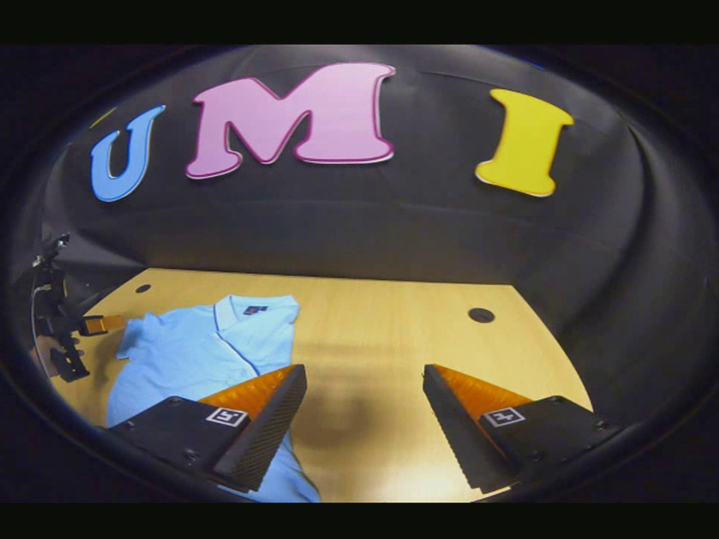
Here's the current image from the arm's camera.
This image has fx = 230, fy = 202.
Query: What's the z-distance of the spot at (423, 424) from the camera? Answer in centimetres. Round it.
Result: 20 centimetres
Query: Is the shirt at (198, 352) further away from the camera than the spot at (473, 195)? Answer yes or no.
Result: no
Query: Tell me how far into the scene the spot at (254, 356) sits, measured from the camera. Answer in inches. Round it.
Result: 12 inches
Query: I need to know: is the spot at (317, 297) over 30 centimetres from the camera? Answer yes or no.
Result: yes
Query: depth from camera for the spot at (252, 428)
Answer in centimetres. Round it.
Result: 6 centimetres
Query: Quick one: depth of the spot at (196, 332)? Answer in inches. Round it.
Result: 13 inches
